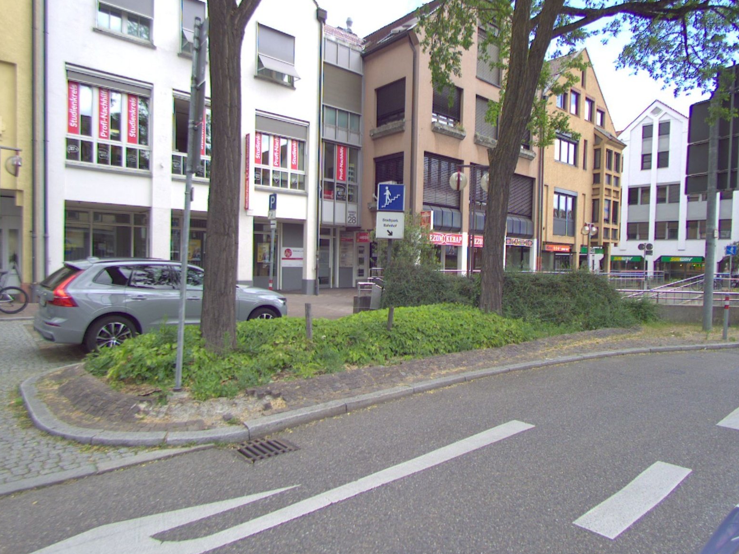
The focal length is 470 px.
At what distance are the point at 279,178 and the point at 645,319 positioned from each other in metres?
13.9

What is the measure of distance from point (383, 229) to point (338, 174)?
407 inches

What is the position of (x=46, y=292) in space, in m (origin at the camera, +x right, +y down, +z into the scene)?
(-5.20, 0.25, 7.66)

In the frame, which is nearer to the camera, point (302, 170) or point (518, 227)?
point (302, 170)

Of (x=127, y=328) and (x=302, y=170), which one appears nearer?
(x=127, y=328)

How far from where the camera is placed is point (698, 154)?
40.0 ft

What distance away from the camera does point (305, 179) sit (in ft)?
66.2

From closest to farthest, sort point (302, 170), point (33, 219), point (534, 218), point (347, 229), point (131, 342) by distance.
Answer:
point (131, 342) → point (33, 219) → point (302, 170) → point (347, 229) → point (534, 218)

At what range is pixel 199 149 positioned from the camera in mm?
5060

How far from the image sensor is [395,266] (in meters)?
12.8

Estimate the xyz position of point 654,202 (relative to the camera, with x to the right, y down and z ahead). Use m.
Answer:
(27.17, -6.80, 44.85)

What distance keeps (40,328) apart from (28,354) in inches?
24.4

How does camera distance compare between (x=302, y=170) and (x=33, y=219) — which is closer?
(x=33, y=219)

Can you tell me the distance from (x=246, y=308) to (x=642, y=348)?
7.65m

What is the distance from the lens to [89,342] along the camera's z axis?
7727 mm

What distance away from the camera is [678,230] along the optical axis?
47.4 m

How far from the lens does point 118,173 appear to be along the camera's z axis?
1547cm

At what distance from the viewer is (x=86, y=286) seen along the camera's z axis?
7.77 m

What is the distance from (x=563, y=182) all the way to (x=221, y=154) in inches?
1059

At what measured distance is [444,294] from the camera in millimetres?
12153

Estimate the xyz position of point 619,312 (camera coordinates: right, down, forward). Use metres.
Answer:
(6.03, 0.81, 11.43)

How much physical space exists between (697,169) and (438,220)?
1103 cm

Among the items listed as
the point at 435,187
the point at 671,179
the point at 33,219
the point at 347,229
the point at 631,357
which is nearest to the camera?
the point at 631,357
